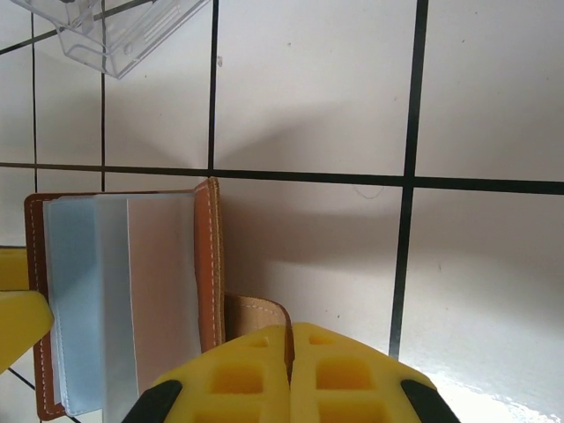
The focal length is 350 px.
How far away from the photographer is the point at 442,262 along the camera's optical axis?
0.123 meters

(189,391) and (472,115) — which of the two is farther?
(472,115)

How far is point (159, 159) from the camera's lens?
202 millimetres

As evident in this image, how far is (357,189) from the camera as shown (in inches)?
5.46

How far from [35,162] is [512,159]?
332 mm

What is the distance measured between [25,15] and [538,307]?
388mm

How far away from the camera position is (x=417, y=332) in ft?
0.424

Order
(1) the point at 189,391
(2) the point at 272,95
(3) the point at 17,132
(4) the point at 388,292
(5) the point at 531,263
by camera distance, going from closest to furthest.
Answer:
(1) the point at 189,391 → (5) the point at 531,263 → (4) the point at 388,292 → (2) the point at 272,95 → (3) the point at 17,132

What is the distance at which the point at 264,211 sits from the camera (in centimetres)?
16.4

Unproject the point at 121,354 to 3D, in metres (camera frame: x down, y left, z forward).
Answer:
(0.050, 0.057, 0.124)

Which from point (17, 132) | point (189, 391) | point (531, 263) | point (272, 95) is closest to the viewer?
point (189, 391)

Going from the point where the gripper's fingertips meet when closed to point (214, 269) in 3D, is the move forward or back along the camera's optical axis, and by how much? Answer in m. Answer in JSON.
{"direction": "forward", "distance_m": 0.021}

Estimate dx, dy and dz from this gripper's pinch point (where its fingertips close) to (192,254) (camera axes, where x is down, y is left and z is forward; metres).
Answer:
(-0.020, 0.035, 0.037)

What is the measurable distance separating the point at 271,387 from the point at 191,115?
0.157 metres

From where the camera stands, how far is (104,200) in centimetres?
12.6

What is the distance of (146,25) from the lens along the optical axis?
0.654 feet

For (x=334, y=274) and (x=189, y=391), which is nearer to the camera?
(x=189, y=391)

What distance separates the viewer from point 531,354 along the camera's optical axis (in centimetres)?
11.0

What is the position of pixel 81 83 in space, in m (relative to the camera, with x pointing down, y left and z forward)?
(-0.093, 0.141, 0.242)

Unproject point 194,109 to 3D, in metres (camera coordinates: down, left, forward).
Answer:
(-0.056, 0.046, 0.185)

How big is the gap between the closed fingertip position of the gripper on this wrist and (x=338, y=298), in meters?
0.057

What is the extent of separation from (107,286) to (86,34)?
18.8 cm

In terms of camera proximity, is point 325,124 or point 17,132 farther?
point 17,132

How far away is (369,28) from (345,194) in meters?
0.064

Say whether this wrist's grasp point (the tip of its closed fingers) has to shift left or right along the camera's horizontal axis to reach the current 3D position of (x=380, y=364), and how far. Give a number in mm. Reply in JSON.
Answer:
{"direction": "right", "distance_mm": 17}

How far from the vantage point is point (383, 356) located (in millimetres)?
71

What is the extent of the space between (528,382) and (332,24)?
147mm
